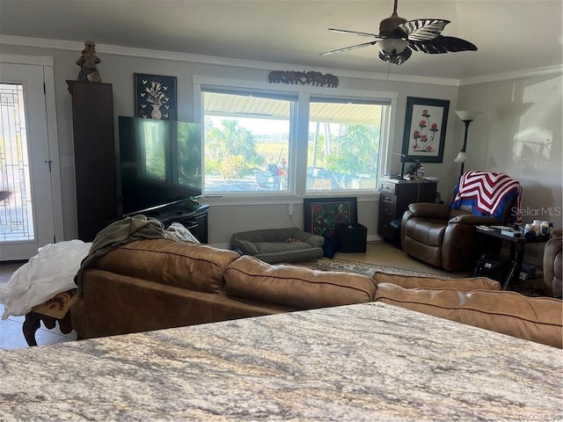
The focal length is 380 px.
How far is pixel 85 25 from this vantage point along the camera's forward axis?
333cm

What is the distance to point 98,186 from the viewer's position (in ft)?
12.2

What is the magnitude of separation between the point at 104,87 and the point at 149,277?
2666mm

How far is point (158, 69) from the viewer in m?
4.22

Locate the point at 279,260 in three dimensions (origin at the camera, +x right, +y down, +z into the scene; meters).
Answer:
(-0.02, 0.55, 4.18)

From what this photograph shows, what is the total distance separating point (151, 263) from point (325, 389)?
1.17 metres

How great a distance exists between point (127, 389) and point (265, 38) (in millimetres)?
3552

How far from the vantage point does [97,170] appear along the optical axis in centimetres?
371

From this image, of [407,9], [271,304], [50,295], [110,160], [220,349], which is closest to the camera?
[220,349]

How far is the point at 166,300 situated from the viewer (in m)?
1.62

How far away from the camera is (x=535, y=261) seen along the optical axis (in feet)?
14.9

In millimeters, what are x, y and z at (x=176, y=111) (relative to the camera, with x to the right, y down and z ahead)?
(-1198, -1138, 4344)

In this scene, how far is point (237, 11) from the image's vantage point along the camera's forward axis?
9.95 feet

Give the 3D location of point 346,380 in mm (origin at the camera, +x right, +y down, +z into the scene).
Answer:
(125, 329, 739)

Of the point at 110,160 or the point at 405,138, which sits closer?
the point at 110,160

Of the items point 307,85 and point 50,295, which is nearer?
point 50,295

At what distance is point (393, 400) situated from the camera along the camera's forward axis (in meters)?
0.69

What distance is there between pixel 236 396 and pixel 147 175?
134 inches

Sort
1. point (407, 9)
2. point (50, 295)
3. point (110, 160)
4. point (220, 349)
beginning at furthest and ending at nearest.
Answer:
point (110, 160) > point (407, 9) > point (50, 295) > point (220, 349)

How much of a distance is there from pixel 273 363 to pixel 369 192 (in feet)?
15.9

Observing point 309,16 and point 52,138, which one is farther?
point 52,138

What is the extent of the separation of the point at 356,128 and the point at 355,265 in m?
2.03

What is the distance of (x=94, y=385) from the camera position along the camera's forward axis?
699mm
